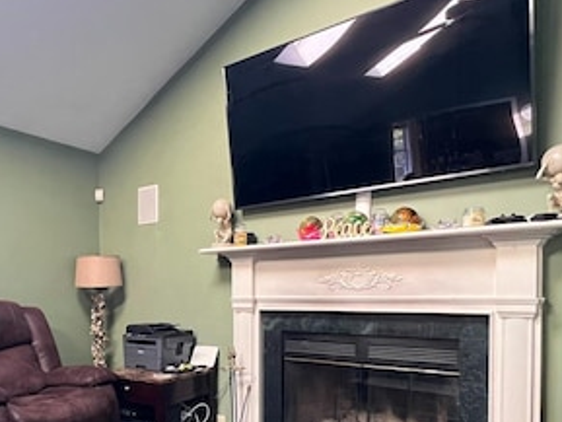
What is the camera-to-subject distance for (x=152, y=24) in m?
3.14

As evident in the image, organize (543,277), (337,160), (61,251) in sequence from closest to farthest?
(543,277) → (337,160) → (61,251)

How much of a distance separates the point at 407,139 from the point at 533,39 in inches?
22.3

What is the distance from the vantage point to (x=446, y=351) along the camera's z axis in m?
2.58

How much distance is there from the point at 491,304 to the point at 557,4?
1.27 meters

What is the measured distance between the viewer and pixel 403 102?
2.76 metres

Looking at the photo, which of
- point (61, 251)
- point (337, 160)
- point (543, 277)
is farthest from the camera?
point (61, 251)

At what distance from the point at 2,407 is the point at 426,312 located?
2139mm

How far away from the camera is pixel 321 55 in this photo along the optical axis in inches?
116

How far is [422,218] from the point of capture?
274 centimetres

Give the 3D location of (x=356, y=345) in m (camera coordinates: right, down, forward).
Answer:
(0.38, 0.74, 2.77)

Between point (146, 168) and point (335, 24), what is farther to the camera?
point (146, 168)

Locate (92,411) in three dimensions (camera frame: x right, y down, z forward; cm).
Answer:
(-99, 106, 234)

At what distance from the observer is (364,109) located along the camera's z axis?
284 cm

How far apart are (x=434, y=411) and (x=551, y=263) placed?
862mm

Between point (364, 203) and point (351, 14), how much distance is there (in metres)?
1.01

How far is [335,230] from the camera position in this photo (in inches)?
112

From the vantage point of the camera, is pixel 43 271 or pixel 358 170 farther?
pixel 43 271

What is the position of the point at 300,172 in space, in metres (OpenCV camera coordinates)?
(0.07, -0.19, 2.99)

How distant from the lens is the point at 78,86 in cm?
325

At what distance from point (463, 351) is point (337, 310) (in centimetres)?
62

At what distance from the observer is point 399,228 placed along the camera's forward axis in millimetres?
2648
